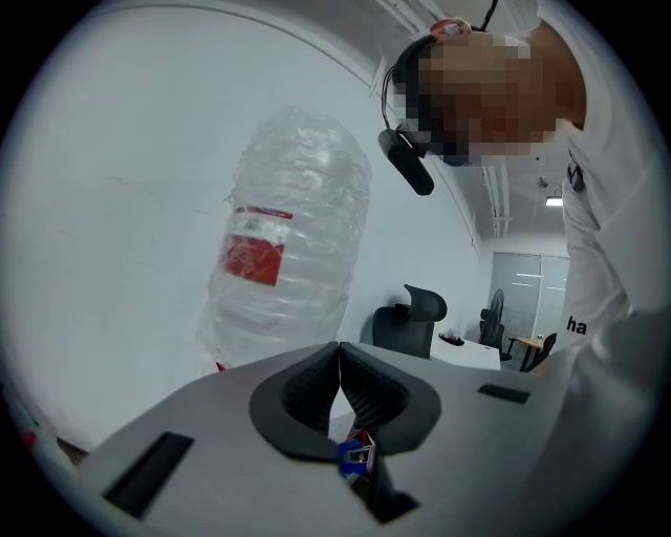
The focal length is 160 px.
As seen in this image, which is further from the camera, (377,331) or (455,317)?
(455,317)

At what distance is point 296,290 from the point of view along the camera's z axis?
0.663ft

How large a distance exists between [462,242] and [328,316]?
2.128 metres

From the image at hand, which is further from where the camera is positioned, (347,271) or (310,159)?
(347,271)

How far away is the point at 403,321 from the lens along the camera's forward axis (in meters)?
0.696

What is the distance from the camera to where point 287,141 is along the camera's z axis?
0.180 m

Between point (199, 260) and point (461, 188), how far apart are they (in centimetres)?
252.7

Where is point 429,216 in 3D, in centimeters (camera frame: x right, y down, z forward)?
(63.5, -34.2, 97.1)

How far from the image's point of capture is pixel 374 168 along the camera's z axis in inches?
24.54

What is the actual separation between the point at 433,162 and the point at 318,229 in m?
1.398

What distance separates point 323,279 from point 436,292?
1.261m

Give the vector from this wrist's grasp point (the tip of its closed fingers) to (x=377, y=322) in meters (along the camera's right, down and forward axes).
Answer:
(0.158, 0.174, 0.497)

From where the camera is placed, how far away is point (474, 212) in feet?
7.118

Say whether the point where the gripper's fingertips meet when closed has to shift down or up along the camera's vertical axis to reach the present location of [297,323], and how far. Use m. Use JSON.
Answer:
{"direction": "down", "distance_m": 0.025}

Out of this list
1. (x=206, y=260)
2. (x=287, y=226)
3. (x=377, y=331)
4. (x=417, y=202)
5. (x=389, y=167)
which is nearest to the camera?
(x=287, y=226)

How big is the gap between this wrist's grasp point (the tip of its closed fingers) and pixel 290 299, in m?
0.112

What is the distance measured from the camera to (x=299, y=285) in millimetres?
204

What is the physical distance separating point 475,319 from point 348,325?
3.858 metres

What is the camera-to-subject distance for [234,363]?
0.628ft

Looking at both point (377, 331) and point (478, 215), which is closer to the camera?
point (377, 331)

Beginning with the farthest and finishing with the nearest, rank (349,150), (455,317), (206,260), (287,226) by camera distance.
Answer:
(455,317)
(206,260)
(349,150)
(287,226)

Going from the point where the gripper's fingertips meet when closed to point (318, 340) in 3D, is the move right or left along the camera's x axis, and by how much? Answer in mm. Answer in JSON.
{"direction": "left", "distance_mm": 37}

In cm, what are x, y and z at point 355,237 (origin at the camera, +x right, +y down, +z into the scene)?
(2.9, -4.4, 23.9)

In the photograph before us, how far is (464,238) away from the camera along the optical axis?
5.619 feet

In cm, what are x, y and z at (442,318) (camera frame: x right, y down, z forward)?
(55.9, 27.5, 72.1)

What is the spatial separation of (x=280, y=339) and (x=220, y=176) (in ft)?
1.322

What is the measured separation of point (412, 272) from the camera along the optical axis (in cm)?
86.7
